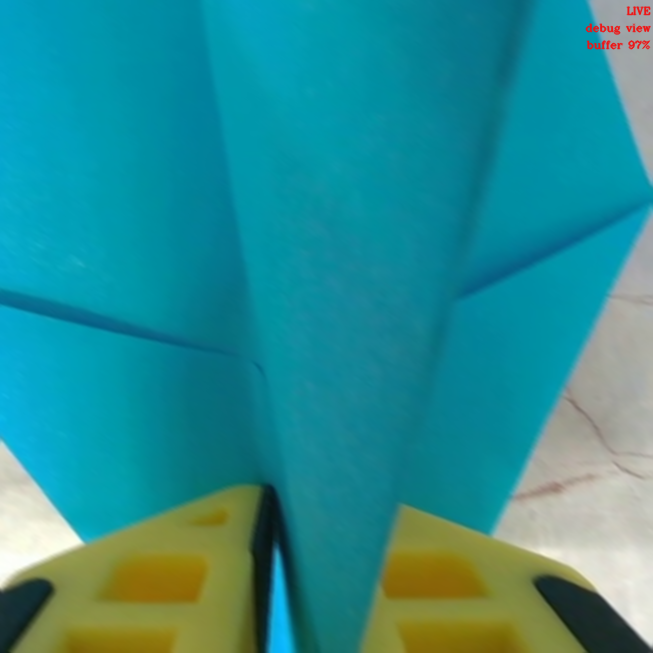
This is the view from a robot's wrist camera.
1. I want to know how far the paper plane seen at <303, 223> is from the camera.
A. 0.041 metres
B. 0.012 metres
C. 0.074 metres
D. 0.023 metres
C.
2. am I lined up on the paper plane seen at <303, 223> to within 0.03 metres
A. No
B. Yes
A.
